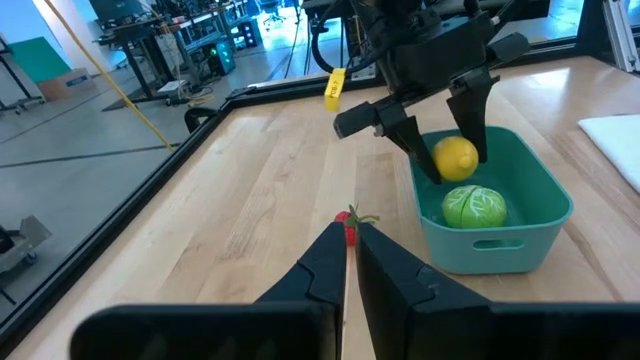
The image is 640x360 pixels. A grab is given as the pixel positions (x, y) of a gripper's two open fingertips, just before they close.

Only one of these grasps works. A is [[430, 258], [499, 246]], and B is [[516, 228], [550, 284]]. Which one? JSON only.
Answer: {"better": "B", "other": "slips"}

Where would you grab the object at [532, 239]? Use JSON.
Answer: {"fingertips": [[421, 256], [556, 259]]}

